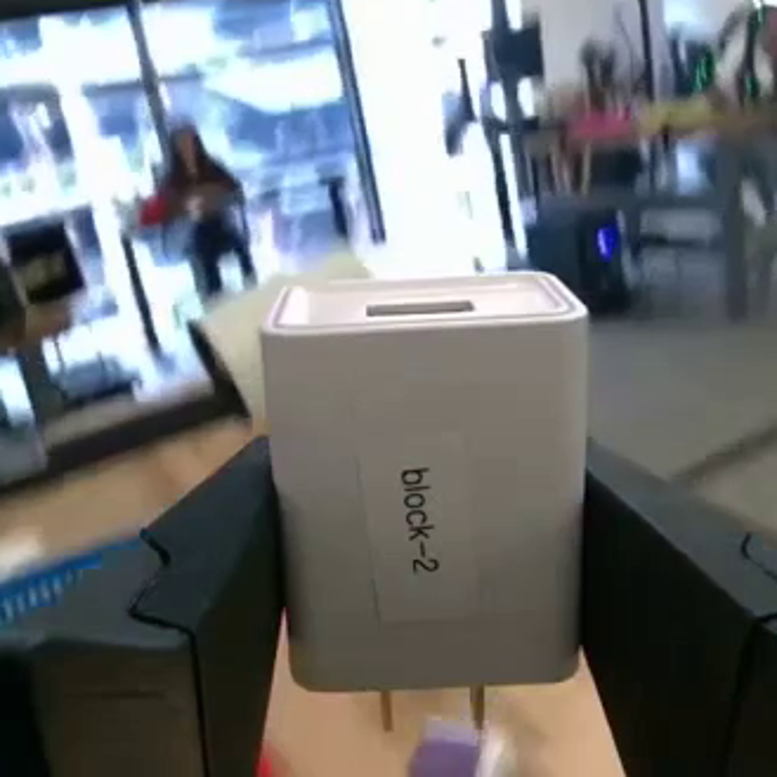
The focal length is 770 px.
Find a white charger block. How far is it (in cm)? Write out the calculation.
Position in the image: (426, 371)
Endpoints: (280, 489), (582, 475)
Apparent size = sqrt((582 - 280)**2 + (489 - 475)**2) = 302 px
Physical size ~ 3.5 cm
Distance = focal length * physical size / apparent size = 770 * 3.5 / 302 = 8.9 cm
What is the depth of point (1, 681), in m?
0.036
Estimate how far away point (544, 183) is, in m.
3.736
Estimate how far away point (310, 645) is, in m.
0.097
